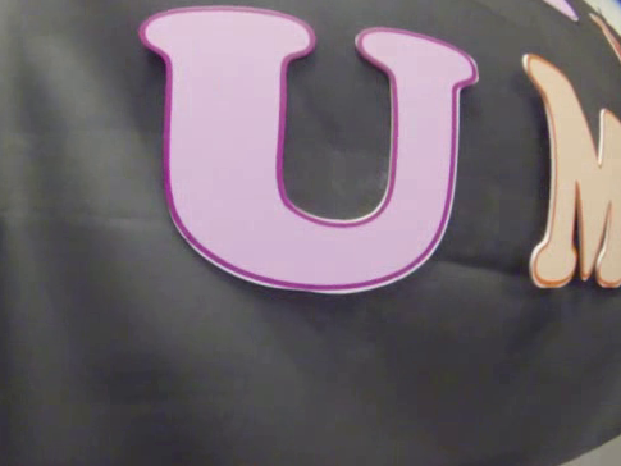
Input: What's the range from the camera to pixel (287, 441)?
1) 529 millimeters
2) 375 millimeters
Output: 2) 375 millimeters
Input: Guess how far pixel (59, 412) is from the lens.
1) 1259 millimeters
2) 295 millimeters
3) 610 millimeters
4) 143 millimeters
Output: 2) 295 millimeters
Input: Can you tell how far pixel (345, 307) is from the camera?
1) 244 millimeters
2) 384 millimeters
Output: 2) 384 millimeters
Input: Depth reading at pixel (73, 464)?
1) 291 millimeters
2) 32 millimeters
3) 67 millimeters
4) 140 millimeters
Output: 1) 291 millimeters
